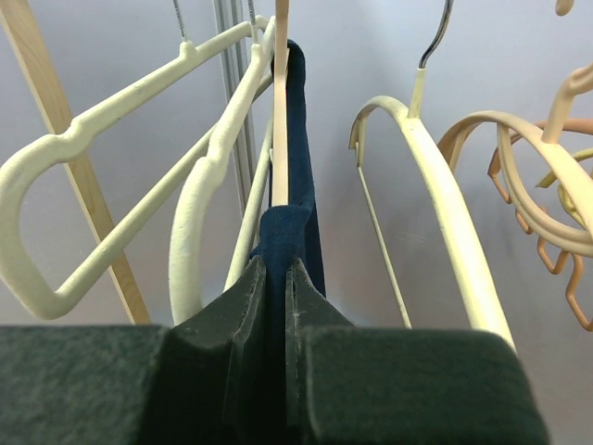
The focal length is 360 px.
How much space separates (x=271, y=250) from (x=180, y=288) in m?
0.04

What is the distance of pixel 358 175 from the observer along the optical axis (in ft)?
1.78

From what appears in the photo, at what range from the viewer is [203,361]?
1.74 inches

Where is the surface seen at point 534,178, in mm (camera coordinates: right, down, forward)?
(253, -44, 376)

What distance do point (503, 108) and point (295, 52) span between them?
261mm

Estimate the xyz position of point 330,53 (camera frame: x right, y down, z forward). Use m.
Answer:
(0.050, -0.228, 0.490)

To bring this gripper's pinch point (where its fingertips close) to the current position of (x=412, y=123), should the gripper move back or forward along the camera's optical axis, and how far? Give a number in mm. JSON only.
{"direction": "forward", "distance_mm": 41}

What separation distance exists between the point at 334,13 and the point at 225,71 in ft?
0.72

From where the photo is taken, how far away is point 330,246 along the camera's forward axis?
0.66 m

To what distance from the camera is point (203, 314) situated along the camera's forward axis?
0.09 meters

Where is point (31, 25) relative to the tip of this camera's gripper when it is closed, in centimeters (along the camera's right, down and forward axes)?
(-22.7, -19.3, 17.0)

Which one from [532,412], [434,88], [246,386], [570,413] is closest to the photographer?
[532,412]

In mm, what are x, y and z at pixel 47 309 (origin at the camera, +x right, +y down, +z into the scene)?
(-104, 38, 151)

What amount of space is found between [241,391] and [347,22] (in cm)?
48.8

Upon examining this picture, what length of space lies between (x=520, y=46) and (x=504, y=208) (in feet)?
0.55

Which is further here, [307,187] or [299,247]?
[307,187]

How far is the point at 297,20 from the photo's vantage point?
50.3 cm

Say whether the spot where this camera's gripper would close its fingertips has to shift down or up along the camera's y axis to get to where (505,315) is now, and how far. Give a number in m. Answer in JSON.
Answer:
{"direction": "down", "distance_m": 0.104}

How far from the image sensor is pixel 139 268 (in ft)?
2.08

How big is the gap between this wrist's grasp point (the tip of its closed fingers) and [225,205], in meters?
0.59

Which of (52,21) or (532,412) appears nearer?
(532,412)

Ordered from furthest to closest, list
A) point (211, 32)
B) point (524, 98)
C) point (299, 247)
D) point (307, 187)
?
point (211, 32), point (524, 98), point (307, 187), point (299, 247)

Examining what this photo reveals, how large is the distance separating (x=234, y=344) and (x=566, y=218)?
0.43 meters

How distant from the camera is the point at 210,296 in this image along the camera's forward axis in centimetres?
78.6

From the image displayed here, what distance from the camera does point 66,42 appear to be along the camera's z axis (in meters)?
0.43

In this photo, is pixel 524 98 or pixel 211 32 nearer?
pixel 524 98

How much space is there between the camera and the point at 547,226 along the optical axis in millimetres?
162
